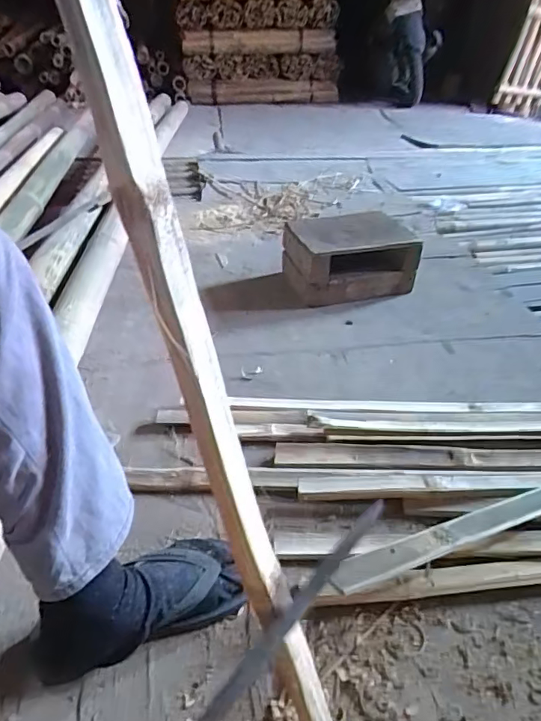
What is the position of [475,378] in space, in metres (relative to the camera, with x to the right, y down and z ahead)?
(0.388, 0.035, 0.976)

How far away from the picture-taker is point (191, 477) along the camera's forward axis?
71.2 cm

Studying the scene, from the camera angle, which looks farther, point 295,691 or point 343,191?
point 343,191

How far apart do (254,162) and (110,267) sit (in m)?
1.335

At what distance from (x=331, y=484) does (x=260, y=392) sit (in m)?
0.241

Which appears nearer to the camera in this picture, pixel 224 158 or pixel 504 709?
pixel 504 709

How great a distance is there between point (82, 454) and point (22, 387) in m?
0.100

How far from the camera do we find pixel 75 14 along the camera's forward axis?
0.735ft

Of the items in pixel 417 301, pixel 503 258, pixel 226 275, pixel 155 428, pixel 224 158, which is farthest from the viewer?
pixel 224 158

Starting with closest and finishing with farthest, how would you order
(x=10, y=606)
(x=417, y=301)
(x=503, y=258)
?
(x=10, y=606) → (x=417, y=301) → (x=503, y=258)

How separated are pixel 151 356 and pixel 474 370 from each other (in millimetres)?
625

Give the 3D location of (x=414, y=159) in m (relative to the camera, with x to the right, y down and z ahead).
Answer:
(0.669, -0.939, 2.398)

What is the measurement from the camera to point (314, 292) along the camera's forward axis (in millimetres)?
1139

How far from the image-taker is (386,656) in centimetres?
54.7

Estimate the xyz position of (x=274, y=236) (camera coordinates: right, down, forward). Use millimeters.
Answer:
(10, -367, 1505)

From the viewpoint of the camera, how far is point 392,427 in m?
0.808

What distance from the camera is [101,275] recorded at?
113.5cm

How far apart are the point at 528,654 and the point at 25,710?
52.7cm

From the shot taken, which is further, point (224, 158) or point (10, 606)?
point (224, 158)

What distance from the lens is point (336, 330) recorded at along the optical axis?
107.8cm

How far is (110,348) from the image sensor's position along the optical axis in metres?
1.011

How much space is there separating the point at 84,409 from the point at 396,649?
1.373 feet

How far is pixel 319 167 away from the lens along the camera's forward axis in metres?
2.241
